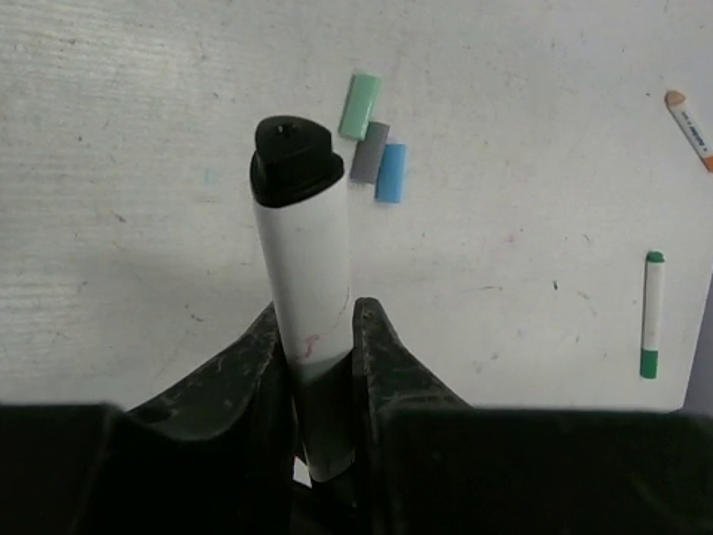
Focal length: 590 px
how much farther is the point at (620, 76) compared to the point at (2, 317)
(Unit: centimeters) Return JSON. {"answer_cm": 20.2}
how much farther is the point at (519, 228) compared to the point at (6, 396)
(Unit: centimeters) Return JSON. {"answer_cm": 16.4}
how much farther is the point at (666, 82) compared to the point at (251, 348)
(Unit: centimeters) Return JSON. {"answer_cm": 34.8}
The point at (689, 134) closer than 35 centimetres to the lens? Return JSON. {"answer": false}
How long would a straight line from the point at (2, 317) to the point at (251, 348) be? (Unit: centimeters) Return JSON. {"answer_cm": 15.5}
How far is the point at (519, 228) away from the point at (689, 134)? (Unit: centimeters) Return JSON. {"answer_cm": 22.2}
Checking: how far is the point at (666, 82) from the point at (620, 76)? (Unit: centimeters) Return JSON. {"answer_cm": 6.7}
